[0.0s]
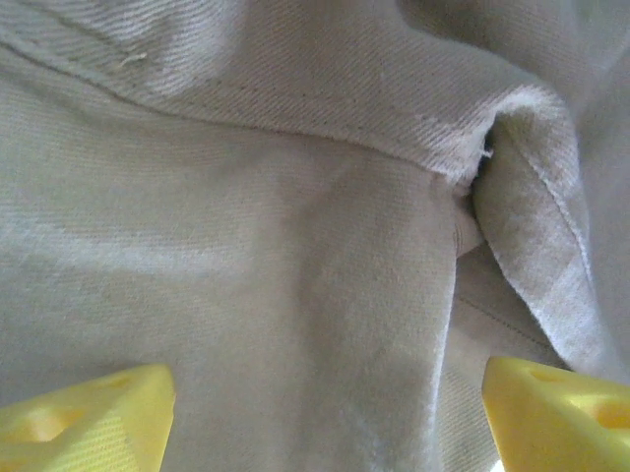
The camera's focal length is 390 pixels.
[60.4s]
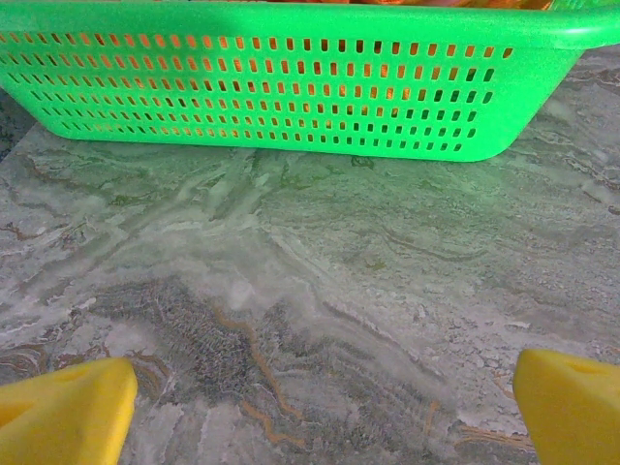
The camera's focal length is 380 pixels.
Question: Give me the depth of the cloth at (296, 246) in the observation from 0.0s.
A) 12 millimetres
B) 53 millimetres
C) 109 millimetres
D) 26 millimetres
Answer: C

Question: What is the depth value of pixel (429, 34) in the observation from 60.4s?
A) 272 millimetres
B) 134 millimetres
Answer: B

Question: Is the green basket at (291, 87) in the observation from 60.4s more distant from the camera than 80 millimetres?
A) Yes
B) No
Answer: A

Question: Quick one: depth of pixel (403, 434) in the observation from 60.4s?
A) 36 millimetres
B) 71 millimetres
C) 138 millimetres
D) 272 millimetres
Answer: C

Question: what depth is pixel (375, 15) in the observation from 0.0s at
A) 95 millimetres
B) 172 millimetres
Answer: A

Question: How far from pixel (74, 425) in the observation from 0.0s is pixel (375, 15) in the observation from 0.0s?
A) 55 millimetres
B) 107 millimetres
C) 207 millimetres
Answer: B

